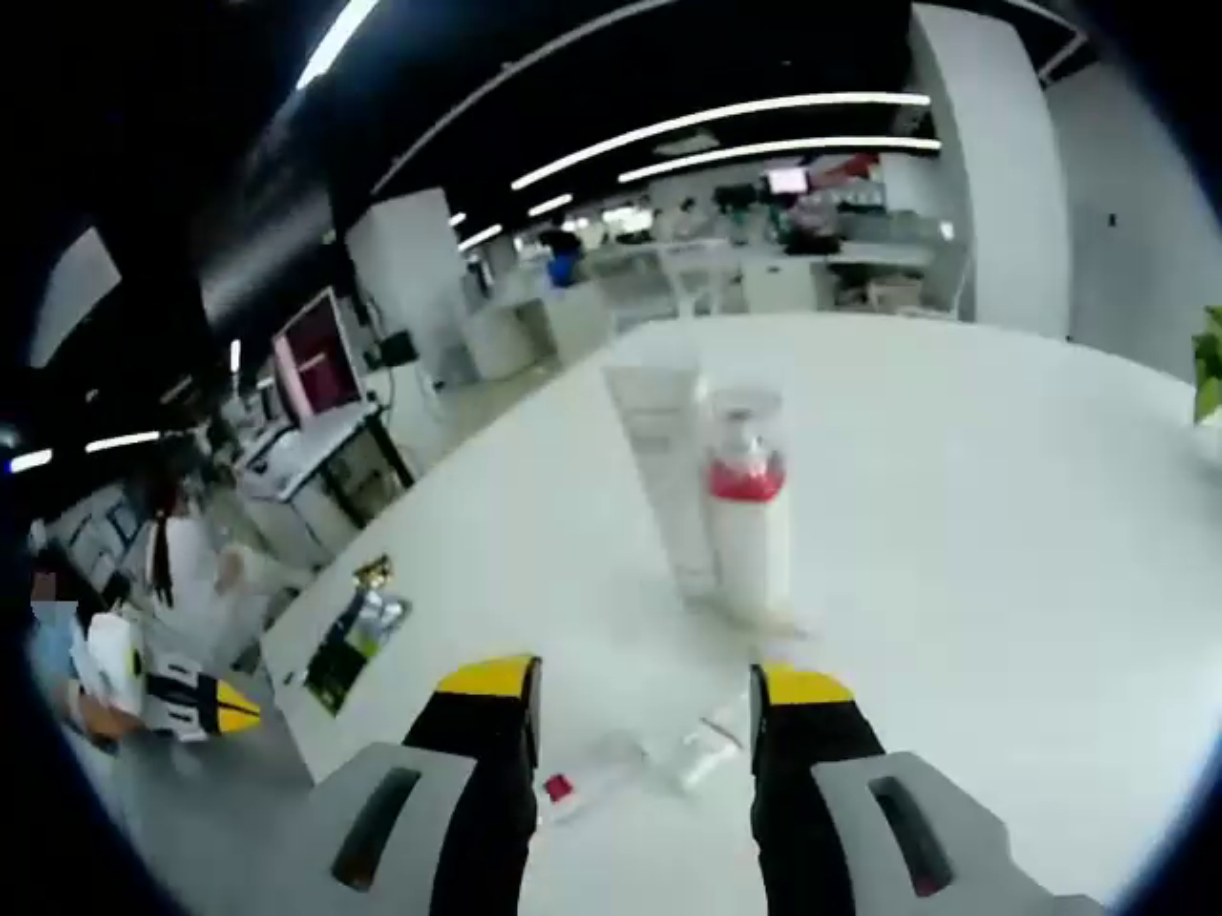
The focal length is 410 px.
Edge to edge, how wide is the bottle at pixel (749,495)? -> 0.045m
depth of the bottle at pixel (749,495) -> 0.205m
